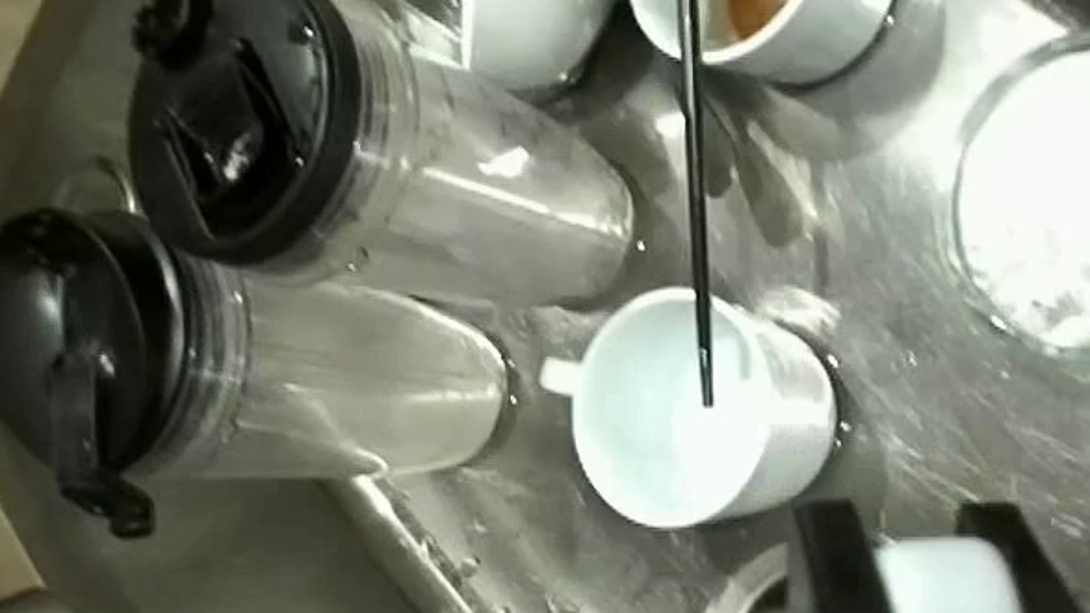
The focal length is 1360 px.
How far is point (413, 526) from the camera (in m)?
0.68
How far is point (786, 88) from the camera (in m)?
0.55
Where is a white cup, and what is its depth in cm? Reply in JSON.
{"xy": [686, 461], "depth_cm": 52.6}
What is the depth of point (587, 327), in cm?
60.3
